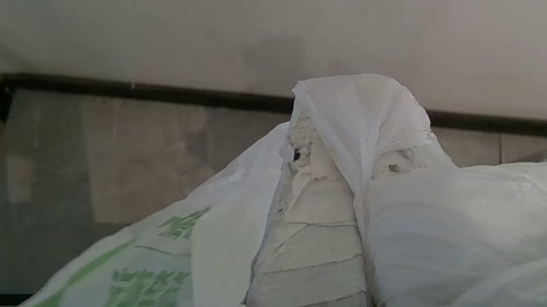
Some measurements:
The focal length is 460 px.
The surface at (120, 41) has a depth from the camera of 60.1 centimeters.
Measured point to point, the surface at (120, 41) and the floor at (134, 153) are 20.1 centimeters apart.
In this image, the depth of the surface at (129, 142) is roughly 74.6 centimeters.
